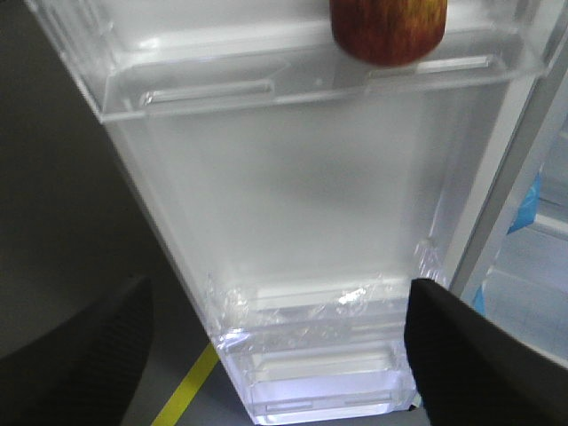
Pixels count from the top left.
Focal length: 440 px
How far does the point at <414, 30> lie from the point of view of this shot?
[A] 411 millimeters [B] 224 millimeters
[B] 224 millimeters
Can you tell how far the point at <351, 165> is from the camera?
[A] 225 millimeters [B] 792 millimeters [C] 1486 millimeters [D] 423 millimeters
[D] 423 millimeters
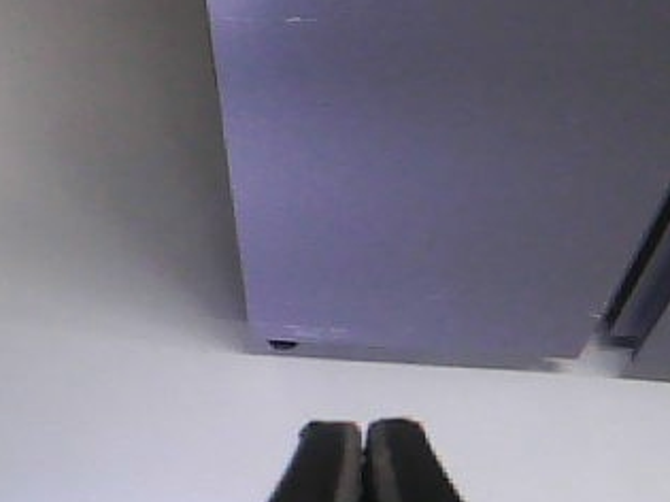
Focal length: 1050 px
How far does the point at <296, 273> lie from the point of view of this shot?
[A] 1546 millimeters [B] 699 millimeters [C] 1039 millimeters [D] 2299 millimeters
[C] 1039 millimeters
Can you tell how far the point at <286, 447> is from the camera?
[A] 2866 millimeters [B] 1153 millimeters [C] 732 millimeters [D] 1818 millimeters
[B] 1153 millimeters
